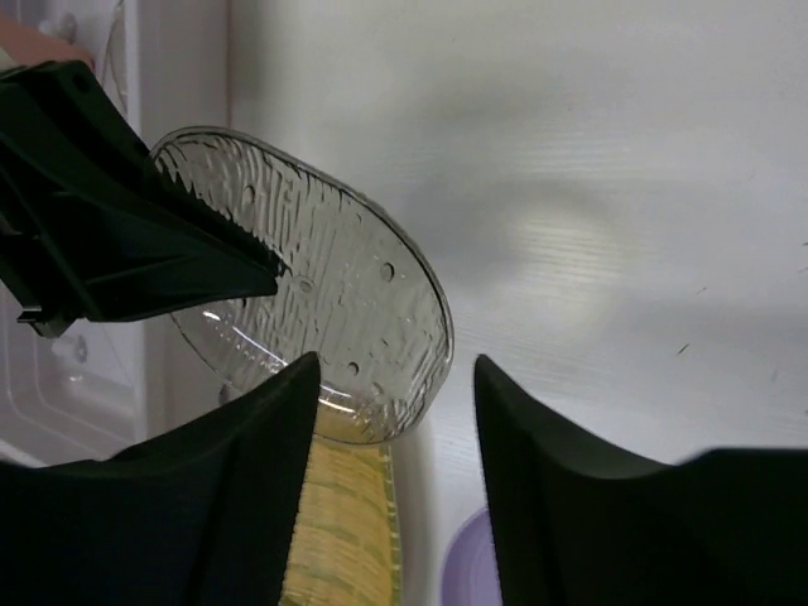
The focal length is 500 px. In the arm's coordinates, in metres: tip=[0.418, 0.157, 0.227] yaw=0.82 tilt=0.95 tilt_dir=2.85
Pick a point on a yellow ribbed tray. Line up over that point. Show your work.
Yellow ribbed tray: pixel (346, 554)
Spot straight below the gripper: (576, 313)
Error right in the picture ≈ -0.195 m
Error up in the picture ≈ -0.225 m
Picture right, in the arm's axes = (cos(yaw), sin(yaw)) = (cos(0.82), sin(0.82)) = (0.682, 0.731)
Picture up, in the arm's axes = (-sin(yaw), cos(yaw)) = (-0.731, 0.682)
Move = error right · picture right + error up · picture up = -0.195 · (0.682, 0.731) + (-0.225) · (-0.731, 0.682) = (0.031, -0.296) m
Target = tip + move = (0.418, 0.157) + (0.031, -0.296) = (0.449, -0.139) m
Length of the move = √(0.031² + (-0.296)²) = 0.298 m
Already lined up (within 0.02 m)? 0.298 ≥ 0.02, so no
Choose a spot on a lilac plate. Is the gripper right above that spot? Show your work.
Lilac plate: pixel (470, 567)
Spot straight below the gripper: (576, 313)
Error right in the picture ≈ -0.073 m
Error up in the picture ≈ -0.195 m
Picture right, in the arm's axes = (cos(yaw), sin(yaw)) = (cos(0.82), sin(0.82)) = (0.682, 0.731)
Picture up, in the arm's axes = (-sin(yaw), cos(yaw)) = (-0.731, 0.682)
Move = error right · picture right + error up · picture up = -0.073 · (0.682, 0.731) + (-0.195) · (-0.731, 0.682) = (0.093, -0.186) m
Target = tip + move = (0.418, 0.157) + (0.093, -0.186) = (0.511, -0.029) m
Length of the move = √(0.093² + (-0.186)²) = 0.208 m
Lined up (within 0.02 m)? 0.208 ≥ 0.02, so no
